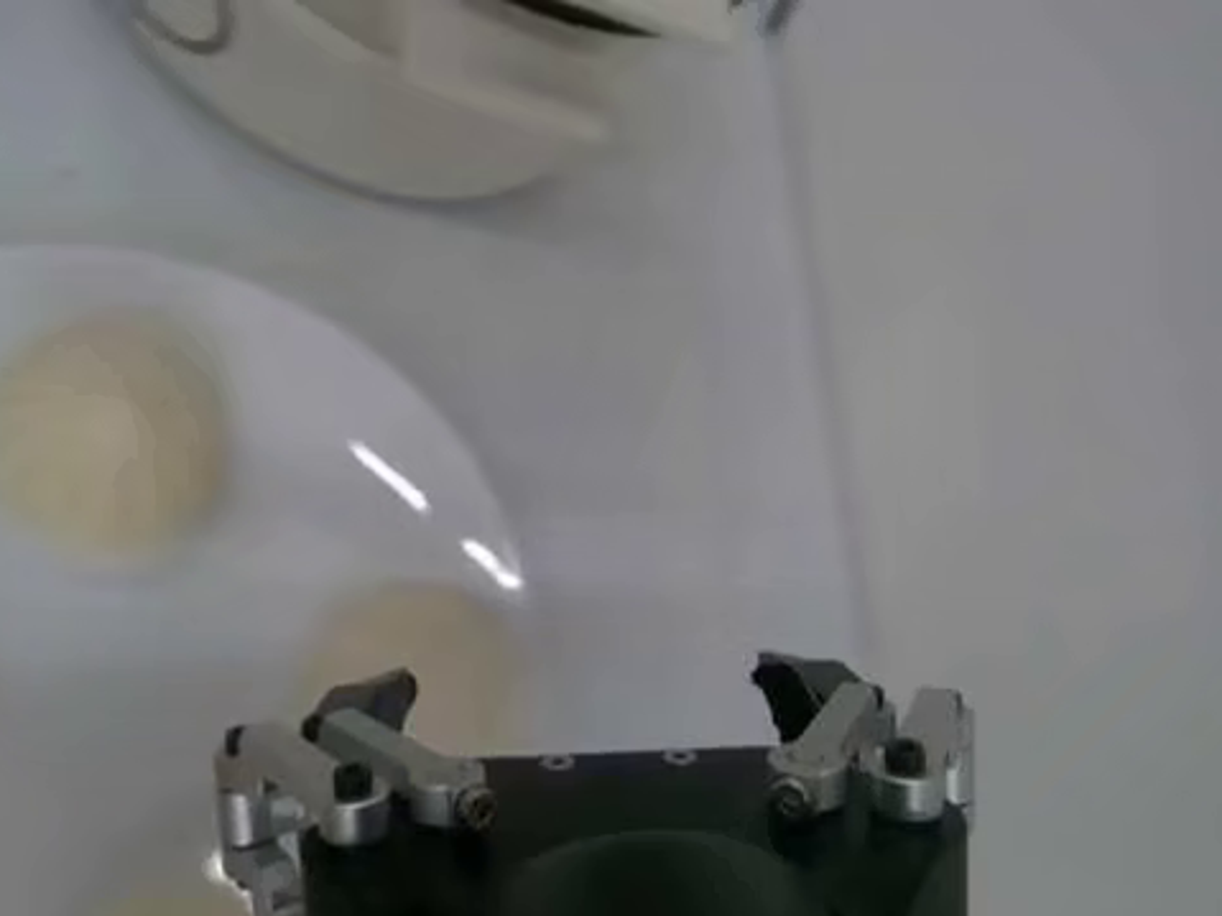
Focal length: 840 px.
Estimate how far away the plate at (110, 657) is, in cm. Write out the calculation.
Actual size ~ 20.8 cm
Edges: (12, 249), (188, 811)
Size in the image = sqrt((188 - 12)**2 + (811 - 249)**2) = 589 px
Depth = focal length * actual size / size in the image = 840 * 20.8 / 589 = 29.7 cm
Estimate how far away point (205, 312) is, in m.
0.33
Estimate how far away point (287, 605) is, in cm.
33.5
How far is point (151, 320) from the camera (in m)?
0.32
